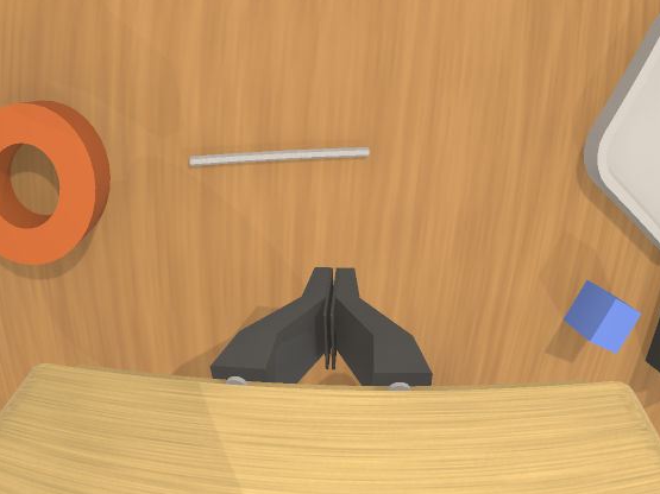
Of the two, the cube at (x=602, y=317) and the point at (x=33, y=143), which is closest to the camera?
The point at (x=33, y=143)
Which of the two, the point at (x=580, y=194) or the point at (x=242, y=32), is further from the camera?
The point at (x=580, y=194)
Could you check which is nearer to the camera, the point at (x=616, y=259) or the point at (x=90, y=156)?
The point at (x=90, y=156)
For this image, determine the depth of the point at (x=376, y=77). [inches]
6.9 inches
Distance, the point at (x=616, y=259) to the cube at (x=602, y=317) (inches)?
1.6 inches
